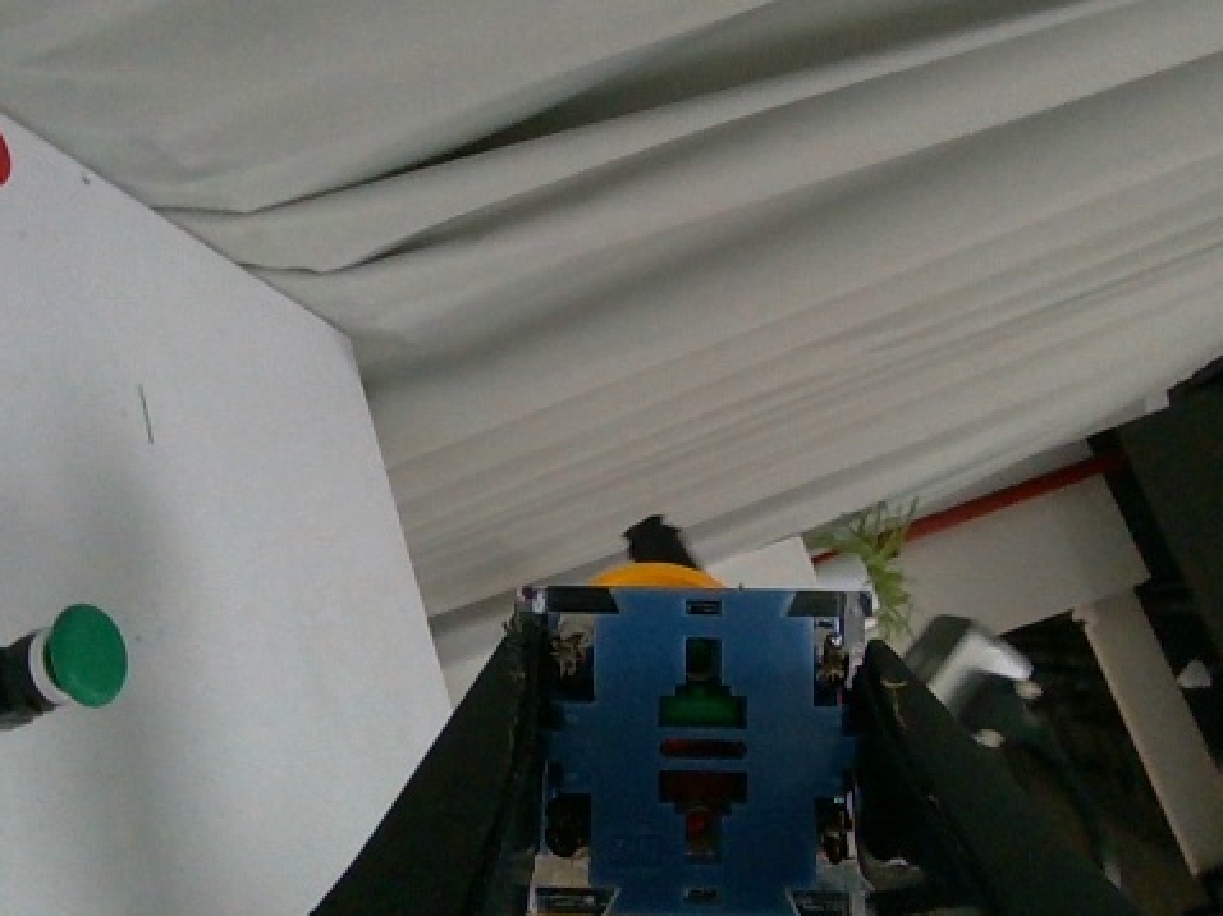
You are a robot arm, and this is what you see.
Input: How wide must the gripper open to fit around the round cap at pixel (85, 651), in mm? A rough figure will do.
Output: 30
